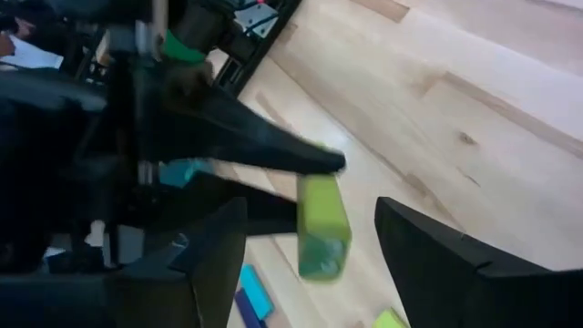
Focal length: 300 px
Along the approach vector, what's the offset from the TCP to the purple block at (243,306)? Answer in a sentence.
In the pointing direction, the distance still to close between the jaws and the purple block at (243,306) is 0.230 meters.
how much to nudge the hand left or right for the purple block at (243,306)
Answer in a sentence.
Relative to the jaws, the side-to-side position of the purple block at (243,306) is 0.077 meters left.
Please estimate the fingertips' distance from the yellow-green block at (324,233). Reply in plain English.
Distance from the fingertips to the yellow-green block at (324,233): 0.016 meters.
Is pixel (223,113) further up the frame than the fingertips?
Yes.
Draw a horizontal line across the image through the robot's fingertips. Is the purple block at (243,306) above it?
No.
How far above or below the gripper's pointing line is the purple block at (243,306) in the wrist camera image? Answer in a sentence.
In the wrist camera image, the vertical offset of the purple block at (243,306) from the gripper's pointing line is 0.289 meters down.
